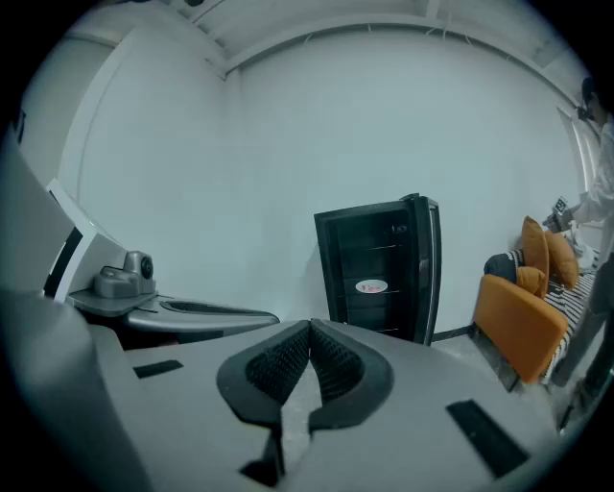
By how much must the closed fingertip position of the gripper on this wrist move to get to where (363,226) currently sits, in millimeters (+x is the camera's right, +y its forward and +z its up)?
(318, 689, 165)

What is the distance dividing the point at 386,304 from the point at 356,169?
860 mm

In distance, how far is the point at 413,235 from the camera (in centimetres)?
46.0

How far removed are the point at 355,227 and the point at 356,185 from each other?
25.3 cm

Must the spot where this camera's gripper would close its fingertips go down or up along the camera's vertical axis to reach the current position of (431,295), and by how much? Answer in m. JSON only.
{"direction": "down", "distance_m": 0.135}

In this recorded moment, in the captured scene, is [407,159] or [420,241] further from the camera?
[407,159]

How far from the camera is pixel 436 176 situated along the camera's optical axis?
25.56 inches

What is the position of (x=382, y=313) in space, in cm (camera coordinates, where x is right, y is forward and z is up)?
(48.7, 84.9, -44.8)

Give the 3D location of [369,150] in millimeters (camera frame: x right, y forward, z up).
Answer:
(371, 749, 579)

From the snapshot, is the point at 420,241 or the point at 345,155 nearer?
the point at 420,241

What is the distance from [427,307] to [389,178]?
0.708m

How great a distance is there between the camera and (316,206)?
0.898 metres

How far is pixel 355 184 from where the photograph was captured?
81.1cm

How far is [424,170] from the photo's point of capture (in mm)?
669

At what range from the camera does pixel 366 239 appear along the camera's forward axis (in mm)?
802

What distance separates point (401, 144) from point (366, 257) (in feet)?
2.377

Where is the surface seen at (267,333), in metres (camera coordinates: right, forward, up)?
(-0.025, 0.078, -0.053)

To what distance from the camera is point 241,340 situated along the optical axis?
2.63 inches

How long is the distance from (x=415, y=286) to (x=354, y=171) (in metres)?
0.702

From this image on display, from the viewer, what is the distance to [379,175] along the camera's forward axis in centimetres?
76.0

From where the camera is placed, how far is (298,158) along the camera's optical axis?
0.880 metres

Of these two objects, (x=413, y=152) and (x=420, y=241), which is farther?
(x=413, y=152)

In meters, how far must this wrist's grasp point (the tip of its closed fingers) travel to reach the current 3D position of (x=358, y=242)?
0.774

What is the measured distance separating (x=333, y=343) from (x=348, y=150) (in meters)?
0.988
